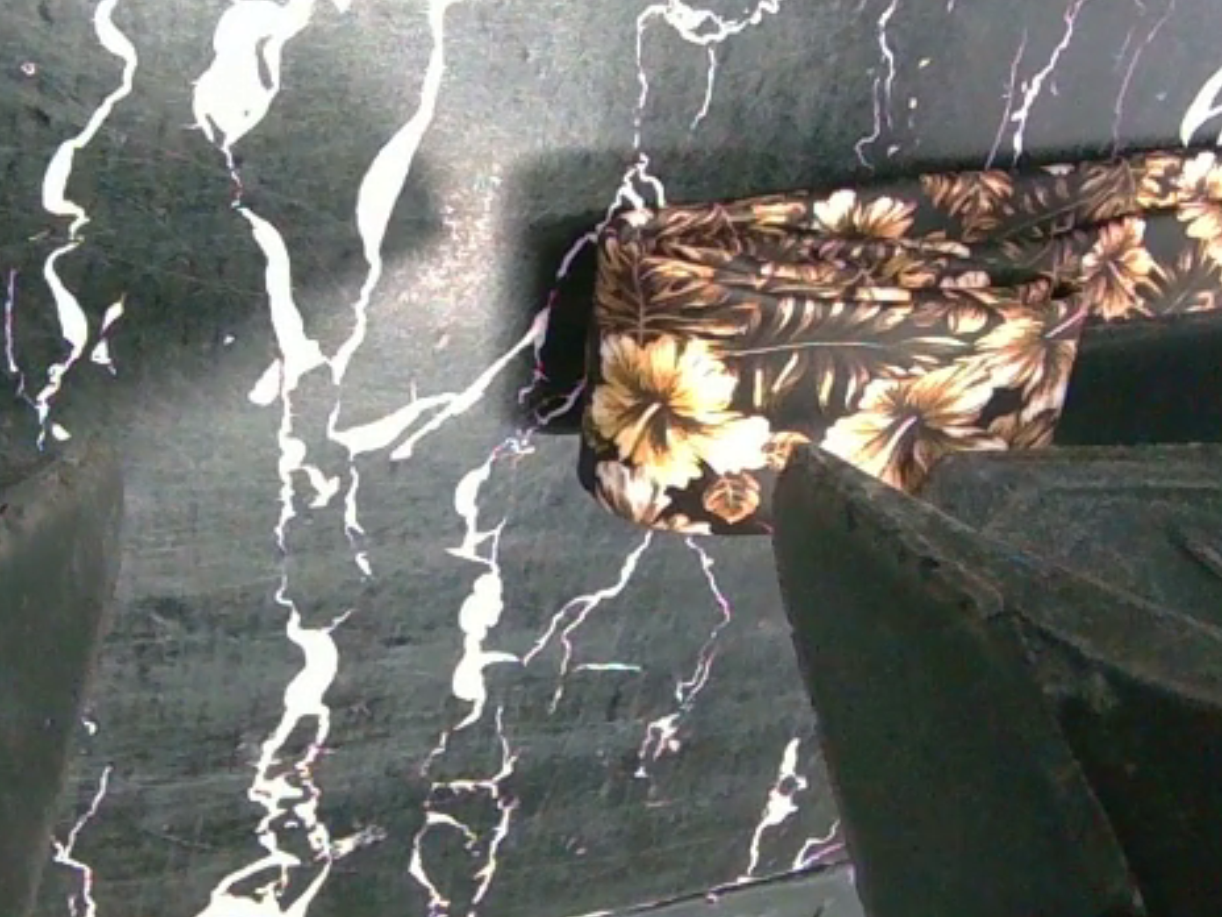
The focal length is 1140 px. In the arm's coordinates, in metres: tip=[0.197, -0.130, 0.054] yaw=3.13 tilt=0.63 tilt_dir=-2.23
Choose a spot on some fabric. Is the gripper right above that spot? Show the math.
Fabric: pixel (849, 320)
Spot straight below the gripper: (342, 351)
Error right in the picture ≈ 0.067 m
Error up in the picture ≈ 0.010 m
Picture right, in the arm's axes = (cos(yaw), sin(yaw)) = (cos(3.13), sin(3.13)) = (-1.000, 0.012)
Picture up, in the arm's axes = (-sin(yaw), cos(yaw)) = (-0.012, -1.000)
Move = error right · picture right + error up · picture up = 0.067 · (-1.000, 0.012) + 0.010 · (-0.012, -1.000) = (-0.067, -0.009) m
New position = tip + move = (0.197, -0.130) + (-0.067, -0.009) = (0.130, -0.139) m
Distance to move = √((-0.067)² + (-0.009)²) = 0.068 m
Lined up (within 0.02 m)? 0.068 ≥ 0.02, so no
